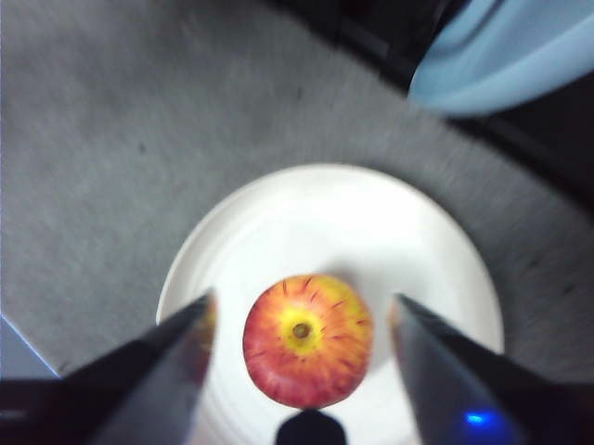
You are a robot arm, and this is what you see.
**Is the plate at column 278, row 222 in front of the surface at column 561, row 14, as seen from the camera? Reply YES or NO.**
NO

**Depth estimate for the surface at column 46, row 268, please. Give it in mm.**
That's 300 millimeters.

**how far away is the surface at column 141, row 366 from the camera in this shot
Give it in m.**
That's 0.068 meters.

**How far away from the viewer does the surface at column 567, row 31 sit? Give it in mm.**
I'd estimate 134 millimeters.

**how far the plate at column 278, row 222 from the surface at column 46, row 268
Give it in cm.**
Looks like 17.1 centimeters.

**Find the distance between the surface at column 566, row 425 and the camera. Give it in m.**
Its depth is about 0.054 meters.

